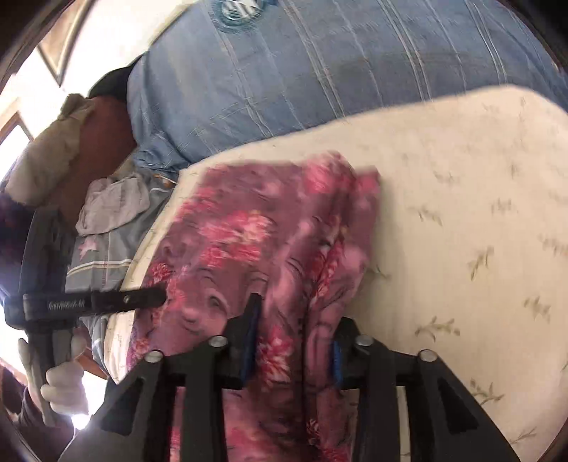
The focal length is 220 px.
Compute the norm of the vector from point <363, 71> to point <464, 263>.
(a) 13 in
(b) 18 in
(a)
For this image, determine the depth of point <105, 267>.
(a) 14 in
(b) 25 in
(a)
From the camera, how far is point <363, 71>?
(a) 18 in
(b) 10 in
(b)
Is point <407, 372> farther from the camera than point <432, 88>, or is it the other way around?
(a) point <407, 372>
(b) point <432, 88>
(b)
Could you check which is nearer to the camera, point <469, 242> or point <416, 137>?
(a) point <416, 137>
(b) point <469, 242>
(b)
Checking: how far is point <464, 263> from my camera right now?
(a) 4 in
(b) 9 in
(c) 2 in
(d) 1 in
(a)
